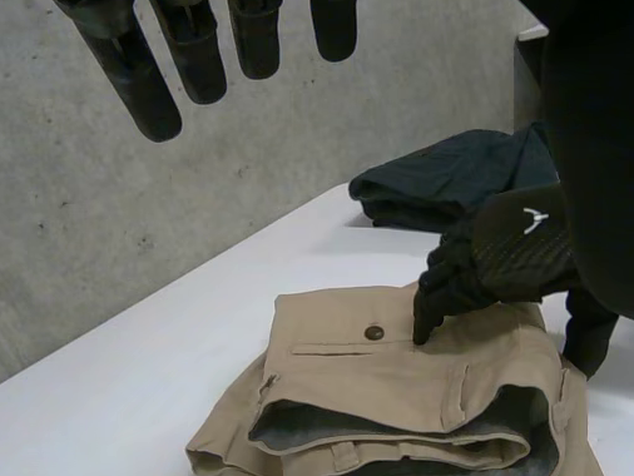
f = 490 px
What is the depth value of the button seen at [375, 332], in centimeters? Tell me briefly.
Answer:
Looks like 37.4 centimetres.
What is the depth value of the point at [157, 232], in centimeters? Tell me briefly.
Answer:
Looks like 74.9 centimetres.
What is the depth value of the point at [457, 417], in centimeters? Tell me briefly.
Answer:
Looks like 24.9 centimetres.
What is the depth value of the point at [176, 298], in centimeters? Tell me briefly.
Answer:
Looks like 69.6 centimetres.
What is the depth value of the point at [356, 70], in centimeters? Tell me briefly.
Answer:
Looks like 104.6 centimetres.
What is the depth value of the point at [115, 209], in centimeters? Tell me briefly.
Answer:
Looks like 70.4 centimetres.
